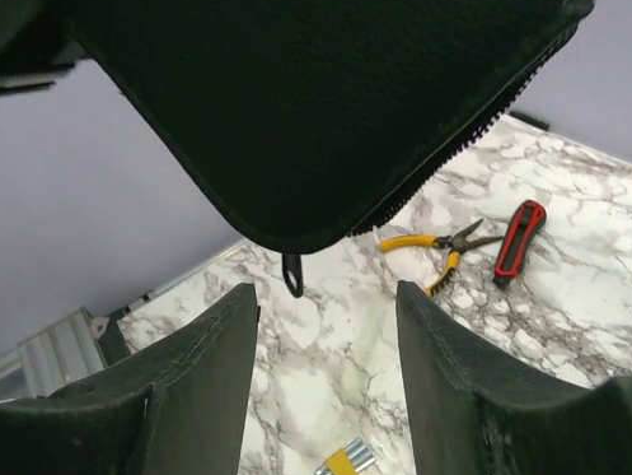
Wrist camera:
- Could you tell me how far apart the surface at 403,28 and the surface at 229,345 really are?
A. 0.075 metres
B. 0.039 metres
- A. 0.075 metres
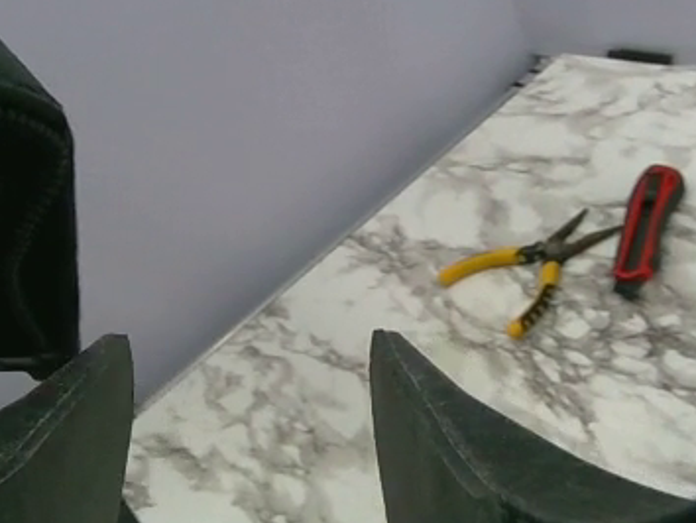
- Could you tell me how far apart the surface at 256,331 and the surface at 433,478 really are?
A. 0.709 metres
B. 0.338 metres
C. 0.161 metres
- A. 0.709 metres
